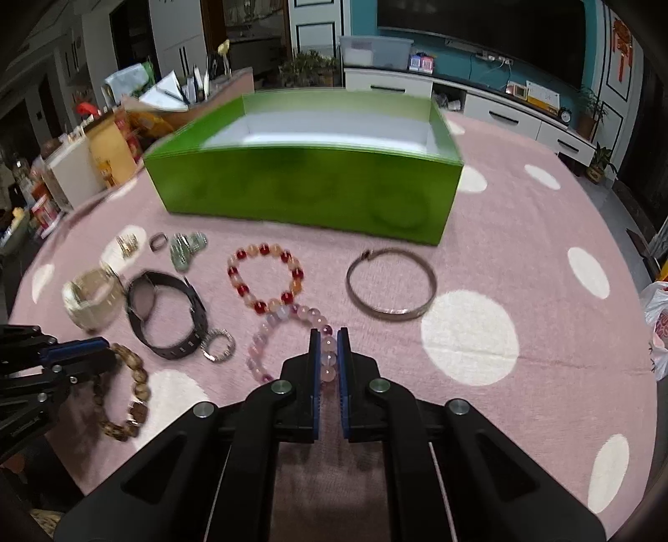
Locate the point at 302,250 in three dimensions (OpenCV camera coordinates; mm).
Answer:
(-21, -15, 193)

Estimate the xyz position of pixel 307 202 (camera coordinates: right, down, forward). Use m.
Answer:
(-0.017, -0.051, 0.189)

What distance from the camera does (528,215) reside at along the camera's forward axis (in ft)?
0.715

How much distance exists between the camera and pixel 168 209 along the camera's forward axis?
23.3cm

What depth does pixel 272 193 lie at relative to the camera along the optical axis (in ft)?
0.618

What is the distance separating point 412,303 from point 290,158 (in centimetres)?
12.6

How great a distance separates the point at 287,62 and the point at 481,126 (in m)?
1.769

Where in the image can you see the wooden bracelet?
[130, 371]

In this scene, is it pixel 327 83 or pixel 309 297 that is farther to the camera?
pixel 327 83

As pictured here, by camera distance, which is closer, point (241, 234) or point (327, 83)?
point (241, 234)

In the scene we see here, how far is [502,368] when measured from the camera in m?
0.125

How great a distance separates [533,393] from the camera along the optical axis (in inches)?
4.33

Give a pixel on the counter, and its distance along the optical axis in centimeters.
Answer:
[522,234], 19.9 centimeters

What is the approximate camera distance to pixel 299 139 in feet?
1.069

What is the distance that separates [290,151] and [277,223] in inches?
2.87

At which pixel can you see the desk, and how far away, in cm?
(522, 259), 17.9 cm

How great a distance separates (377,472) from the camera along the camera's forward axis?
98 mm

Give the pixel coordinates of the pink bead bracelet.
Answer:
(288, 342)

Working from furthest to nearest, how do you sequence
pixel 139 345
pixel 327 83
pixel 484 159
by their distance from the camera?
pixel 327 83 > pixel 484 159 > pixel 139 345

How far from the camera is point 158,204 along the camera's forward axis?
0.256 m

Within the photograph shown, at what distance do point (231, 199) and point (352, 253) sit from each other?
11.3cm
